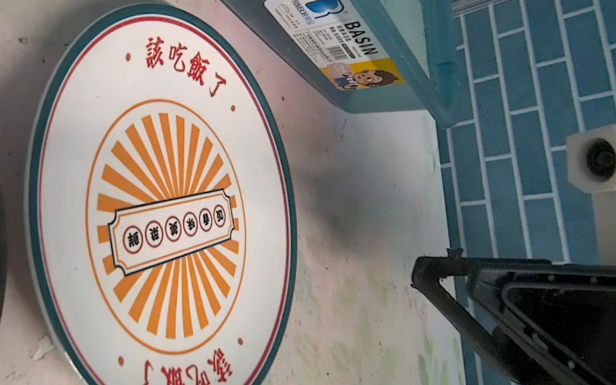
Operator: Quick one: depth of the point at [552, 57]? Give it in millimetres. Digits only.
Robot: 807
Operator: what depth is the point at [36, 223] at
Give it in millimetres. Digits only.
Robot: 130
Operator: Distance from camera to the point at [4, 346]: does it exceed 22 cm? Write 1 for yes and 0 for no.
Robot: 0
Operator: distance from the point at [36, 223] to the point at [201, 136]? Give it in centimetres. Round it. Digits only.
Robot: 11
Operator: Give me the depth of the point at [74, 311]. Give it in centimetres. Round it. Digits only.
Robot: 15
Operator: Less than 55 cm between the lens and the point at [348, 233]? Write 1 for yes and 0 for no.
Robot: 1
